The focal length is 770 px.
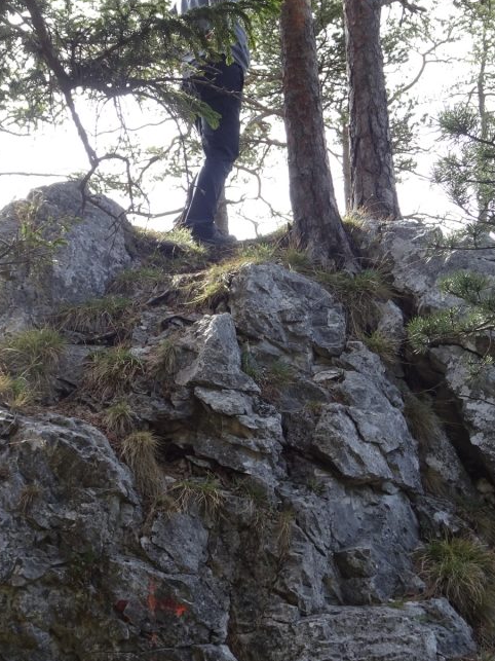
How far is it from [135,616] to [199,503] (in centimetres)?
75

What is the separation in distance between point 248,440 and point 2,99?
261cm

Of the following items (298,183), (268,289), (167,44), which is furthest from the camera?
(298,183)

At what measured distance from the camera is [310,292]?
625 centimetres

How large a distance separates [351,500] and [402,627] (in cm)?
93

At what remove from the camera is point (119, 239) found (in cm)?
730

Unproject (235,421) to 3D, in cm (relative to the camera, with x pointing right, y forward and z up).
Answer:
(-8, 510, -59)

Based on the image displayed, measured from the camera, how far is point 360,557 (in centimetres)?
473

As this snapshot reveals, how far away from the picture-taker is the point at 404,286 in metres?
6.63

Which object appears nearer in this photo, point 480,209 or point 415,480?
point 480,209

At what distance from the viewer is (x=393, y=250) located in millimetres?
6934

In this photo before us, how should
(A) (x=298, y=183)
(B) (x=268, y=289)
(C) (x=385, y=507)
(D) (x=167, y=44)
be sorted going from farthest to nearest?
(A) (x=298, y=183) → (B) (x=268, y=289) → (C) (x=385, y=507) → (D) (x=167, y=44)

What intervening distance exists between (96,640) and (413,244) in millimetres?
4228

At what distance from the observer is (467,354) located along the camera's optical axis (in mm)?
5984

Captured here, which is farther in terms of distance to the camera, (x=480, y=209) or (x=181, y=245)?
(x=181, y=245)

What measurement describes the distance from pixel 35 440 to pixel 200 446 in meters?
1.05

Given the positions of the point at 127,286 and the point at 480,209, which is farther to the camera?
the point at 127,286

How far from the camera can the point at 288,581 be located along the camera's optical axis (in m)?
4.52

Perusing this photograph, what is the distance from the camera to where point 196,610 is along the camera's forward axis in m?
4.36

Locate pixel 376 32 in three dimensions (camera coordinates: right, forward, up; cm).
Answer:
(139, 811, 321)

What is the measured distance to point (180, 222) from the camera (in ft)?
25.8

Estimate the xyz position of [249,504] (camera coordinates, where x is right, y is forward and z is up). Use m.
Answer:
(0.01, 4.79, -1.04)

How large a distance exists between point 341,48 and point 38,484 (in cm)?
775
